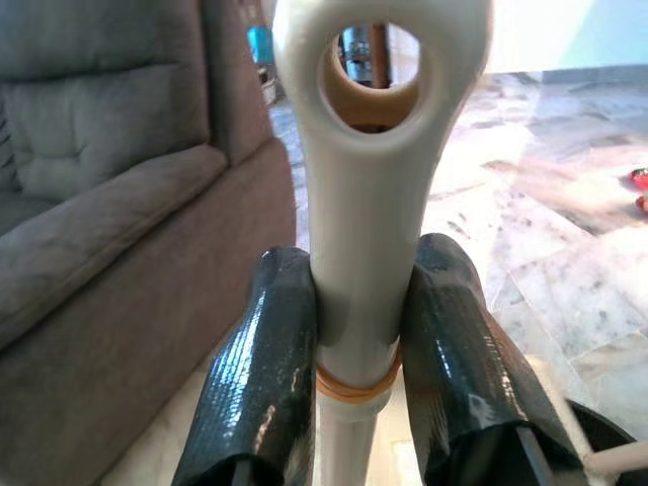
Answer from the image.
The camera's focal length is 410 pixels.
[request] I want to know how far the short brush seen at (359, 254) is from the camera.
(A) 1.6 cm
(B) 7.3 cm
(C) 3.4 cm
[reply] (B)
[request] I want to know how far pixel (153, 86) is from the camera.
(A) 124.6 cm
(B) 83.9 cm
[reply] (B)
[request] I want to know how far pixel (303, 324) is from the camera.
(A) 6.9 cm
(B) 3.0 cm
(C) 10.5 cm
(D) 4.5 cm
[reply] (A)
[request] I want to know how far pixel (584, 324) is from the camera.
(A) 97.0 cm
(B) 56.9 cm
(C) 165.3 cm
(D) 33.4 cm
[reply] (A)
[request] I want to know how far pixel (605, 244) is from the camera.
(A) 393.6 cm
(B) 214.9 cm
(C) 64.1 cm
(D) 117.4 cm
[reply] (D)
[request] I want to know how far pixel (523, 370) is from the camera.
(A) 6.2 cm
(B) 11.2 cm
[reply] (A)
